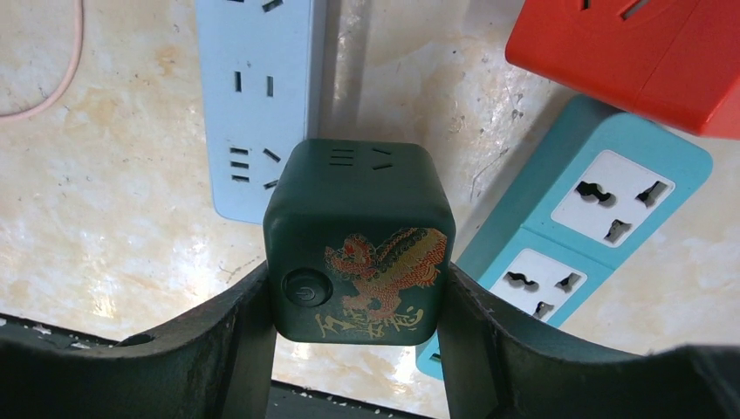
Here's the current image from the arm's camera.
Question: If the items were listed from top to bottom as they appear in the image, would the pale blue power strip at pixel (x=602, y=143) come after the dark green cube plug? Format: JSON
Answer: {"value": "no"}

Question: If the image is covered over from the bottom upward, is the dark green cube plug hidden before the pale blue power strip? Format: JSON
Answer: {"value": "yes"}

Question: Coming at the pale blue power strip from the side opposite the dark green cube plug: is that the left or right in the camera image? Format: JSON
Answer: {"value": "right"}

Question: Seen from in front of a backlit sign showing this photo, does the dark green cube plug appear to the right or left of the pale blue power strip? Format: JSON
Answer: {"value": "left"}

